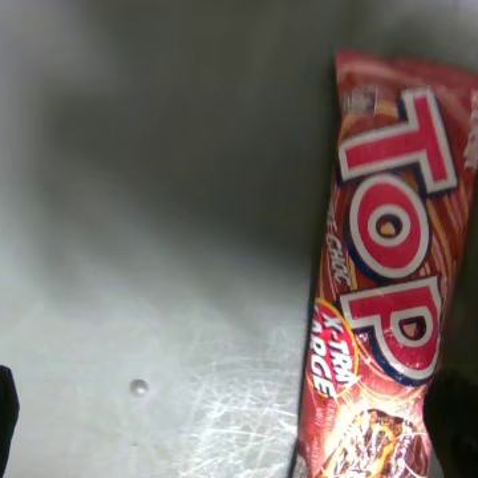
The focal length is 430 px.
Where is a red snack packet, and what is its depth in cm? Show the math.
Pixel: (416, 105)
Edge pixels: (322, 264), (454, 277)
Size in pixels = √((454 - 322)² + (277 - 264)²) = 133 px
Actual size ≈ 4.3 cm
Distance = focal length · actual size / size in pixels = 430 · 4.3 / 133 = 13.9 cm
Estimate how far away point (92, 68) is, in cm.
15.8
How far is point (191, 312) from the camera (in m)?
0.160
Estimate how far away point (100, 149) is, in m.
0.159
